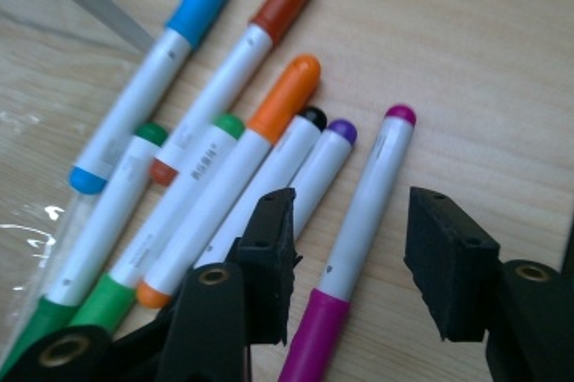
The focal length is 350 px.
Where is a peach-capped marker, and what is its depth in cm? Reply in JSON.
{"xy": [290, 93], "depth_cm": 16.2}
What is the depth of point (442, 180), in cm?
15.9
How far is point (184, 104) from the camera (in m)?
0.180
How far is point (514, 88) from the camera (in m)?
0.165
